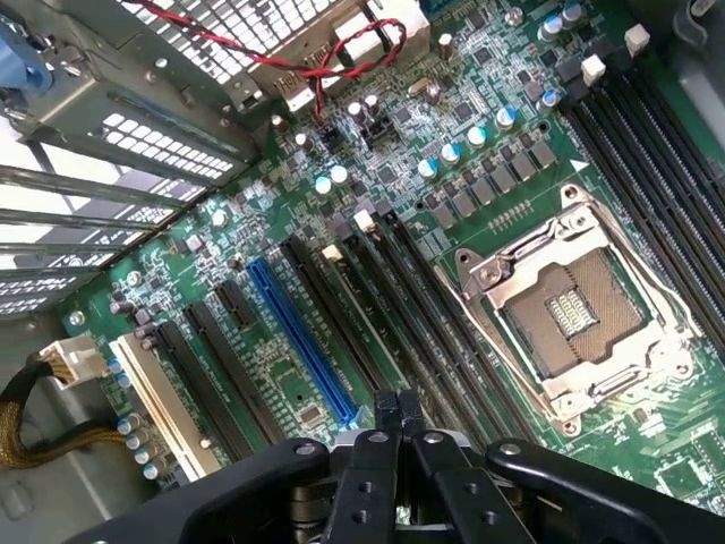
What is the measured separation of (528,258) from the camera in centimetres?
19.9

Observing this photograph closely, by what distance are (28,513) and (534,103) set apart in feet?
0.932

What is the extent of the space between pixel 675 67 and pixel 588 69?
4.4cm

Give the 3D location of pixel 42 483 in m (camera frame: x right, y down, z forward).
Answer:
(-0.143, 0.092, 0.197)

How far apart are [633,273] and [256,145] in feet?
0.614

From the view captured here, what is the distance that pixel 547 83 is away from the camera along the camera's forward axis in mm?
202

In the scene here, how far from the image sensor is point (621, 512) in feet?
0.261

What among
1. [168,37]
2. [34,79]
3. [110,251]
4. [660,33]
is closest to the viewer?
[34,79]

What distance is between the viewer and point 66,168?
0.477ft

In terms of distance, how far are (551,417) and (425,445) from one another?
0.123m

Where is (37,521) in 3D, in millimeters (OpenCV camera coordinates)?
(-138, 104, 188)

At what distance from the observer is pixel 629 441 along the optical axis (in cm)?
20.4

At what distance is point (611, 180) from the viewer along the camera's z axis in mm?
196

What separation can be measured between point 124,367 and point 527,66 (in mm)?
244

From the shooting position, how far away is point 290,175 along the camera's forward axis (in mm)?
222

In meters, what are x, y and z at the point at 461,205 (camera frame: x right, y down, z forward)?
(0.046, -0.033, 0.204)

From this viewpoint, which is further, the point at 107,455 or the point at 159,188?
the point at 107,455

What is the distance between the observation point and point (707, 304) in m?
0.193

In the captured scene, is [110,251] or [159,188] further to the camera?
[110,251]

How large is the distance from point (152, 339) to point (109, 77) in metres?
0.144

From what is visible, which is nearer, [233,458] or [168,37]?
[168,37]

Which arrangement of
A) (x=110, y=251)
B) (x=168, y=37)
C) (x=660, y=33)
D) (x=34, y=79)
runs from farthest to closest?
1. (x=110, y=251)
2. (x=660, y=33)
3. (x=168, y=37)
4. (x=34, y=79)

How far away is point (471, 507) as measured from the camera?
0.257ft
